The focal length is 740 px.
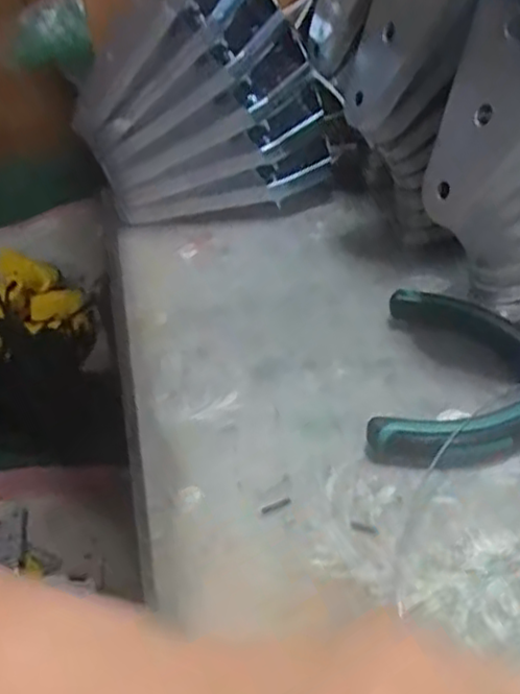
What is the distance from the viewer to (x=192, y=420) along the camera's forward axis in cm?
35.1

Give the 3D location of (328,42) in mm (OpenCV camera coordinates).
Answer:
(41, -183, 442)

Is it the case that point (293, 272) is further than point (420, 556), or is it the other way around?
point (293, 272)

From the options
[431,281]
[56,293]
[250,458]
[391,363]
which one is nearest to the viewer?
[250,458]

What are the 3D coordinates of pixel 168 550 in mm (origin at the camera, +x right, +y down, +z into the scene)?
(-37, 83, 301)

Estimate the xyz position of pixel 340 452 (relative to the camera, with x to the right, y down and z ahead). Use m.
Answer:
(0.037, 0.048, 0.334)

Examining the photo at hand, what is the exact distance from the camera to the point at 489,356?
360 millimetres

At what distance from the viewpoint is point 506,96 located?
298 millimetres

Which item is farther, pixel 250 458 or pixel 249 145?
pixel 249 145

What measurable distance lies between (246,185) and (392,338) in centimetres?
14.5

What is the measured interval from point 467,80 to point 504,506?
18.4cm

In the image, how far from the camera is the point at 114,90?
429 millimetres

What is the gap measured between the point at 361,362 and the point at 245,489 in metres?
0.10

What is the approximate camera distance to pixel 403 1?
364 millimetres

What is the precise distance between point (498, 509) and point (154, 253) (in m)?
0.25

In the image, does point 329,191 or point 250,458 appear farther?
point 329,191

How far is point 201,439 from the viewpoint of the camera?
1.120ft

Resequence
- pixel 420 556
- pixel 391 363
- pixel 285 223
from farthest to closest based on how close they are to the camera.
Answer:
1. pixel 285 223
2. pixel 391 363
3. pixel 420 556

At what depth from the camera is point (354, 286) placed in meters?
0.42

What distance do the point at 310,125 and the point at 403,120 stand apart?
0.268 ft

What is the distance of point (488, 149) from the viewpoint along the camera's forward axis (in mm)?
307

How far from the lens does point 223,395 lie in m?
0.36

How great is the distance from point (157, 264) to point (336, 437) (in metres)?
0.16
